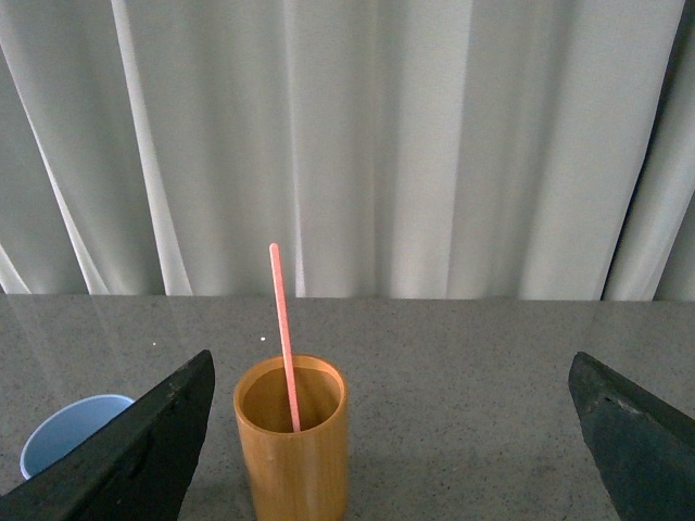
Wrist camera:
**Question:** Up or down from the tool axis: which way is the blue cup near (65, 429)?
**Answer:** Go down.

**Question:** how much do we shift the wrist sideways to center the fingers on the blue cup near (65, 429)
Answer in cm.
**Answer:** Best guess: 22.6 cm left.

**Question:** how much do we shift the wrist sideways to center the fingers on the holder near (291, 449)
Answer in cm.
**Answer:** Best guess: 4.5 cm left.

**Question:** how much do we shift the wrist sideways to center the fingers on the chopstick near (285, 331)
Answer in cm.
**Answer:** Best guess: 5.7 cm left.

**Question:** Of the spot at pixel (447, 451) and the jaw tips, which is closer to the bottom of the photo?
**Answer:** The spot at pixel (447, 451) is nearer the bottom of the photo than the jaw tips.

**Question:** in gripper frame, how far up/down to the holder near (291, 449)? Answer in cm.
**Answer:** It's 17.6 cm down.

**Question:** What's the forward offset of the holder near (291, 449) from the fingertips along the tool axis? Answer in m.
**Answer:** Looks like 0.107 m.

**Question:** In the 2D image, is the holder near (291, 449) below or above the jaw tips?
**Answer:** In the 2D image, the holder near (291, 449) is below the jaw tips.

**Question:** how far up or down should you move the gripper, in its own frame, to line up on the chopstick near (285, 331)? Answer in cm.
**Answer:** Move the gripper 14.1 cm down.

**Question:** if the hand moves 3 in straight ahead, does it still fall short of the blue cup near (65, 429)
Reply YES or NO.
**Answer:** YES

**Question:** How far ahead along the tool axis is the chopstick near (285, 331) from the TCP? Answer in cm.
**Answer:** Estimated 18.6 cm.

